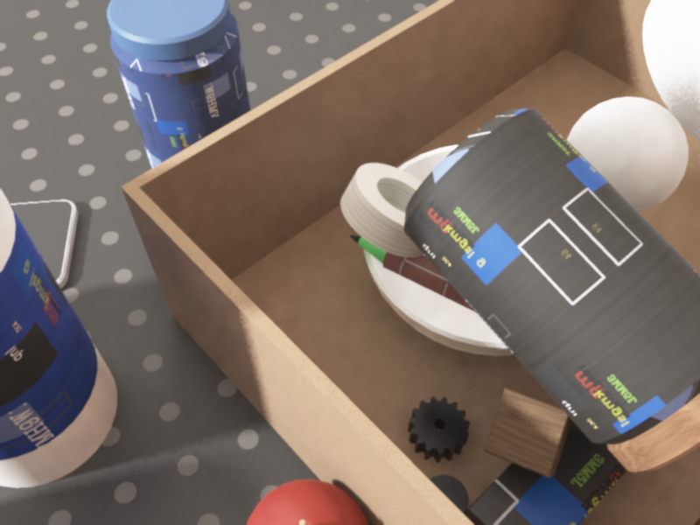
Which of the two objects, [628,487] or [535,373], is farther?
[628,487]

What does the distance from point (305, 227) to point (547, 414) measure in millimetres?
221

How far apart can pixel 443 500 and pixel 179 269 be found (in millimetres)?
175

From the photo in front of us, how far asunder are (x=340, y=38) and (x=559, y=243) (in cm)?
39.2

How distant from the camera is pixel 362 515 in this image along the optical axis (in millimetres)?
338

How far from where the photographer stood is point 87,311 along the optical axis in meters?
0.451

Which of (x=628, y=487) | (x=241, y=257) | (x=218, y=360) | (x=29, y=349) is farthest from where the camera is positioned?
(x=241, y=257)

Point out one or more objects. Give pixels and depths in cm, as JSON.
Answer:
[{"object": "ball", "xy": [633, 149], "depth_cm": 37.7}, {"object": "cube", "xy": [528, 433], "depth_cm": 32.7}, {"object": "jar", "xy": [178, 69], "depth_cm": 40.3}]

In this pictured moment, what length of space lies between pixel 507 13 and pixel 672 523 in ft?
1.117

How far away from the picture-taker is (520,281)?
287 millimetres

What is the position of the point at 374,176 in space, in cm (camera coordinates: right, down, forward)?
(1.3, -4.8, 39.4)

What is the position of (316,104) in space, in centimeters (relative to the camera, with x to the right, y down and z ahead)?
(-1.9, -9.1, 41.1)

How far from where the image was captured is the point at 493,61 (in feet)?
1.726

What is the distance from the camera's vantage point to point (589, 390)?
0.283 m

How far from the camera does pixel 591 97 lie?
56.3 cm

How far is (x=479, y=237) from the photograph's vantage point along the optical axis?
0.292 m

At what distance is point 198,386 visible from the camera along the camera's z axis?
42.0 cm

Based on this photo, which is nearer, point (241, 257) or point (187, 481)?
point (187, 481)
